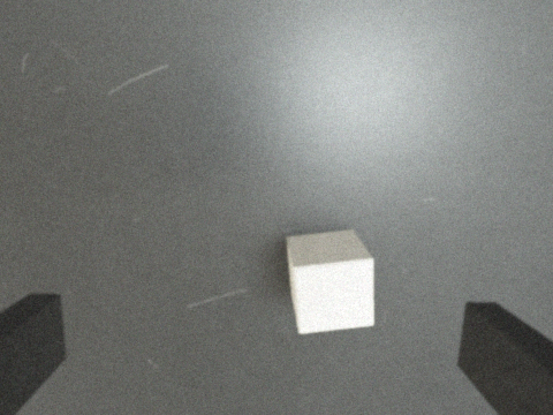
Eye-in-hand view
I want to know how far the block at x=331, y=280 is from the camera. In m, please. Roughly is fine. About 0.16 m from the camera.
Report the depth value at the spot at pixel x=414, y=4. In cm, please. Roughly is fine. The spot at pixel x=414, y=4 sits about 16 cm away.
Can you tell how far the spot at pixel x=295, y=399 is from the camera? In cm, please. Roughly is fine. The depth is 23 cm.
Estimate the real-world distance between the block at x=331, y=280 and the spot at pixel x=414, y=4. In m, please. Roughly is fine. 0.12 m
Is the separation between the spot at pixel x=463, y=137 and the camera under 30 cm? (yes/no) Yes
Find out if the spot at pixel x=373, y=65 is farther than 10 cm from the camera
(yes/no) Yes
